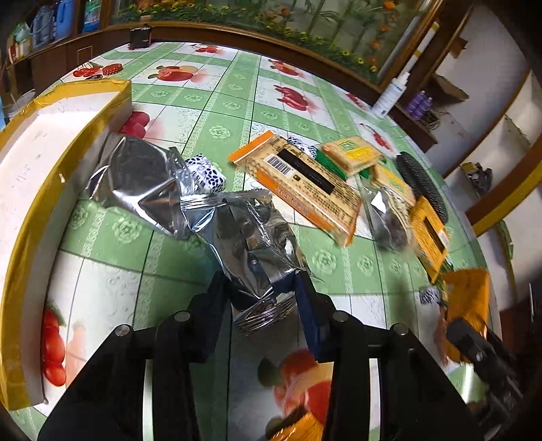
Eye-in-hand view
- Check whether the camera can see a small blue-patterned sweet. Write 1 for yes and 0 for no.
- 1
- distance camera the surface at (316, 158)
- approx. 0.215 metres
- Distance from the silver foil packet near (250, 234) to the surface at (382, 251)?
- approx. 0.156 metres
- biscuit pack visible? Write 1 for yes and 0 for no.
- 1
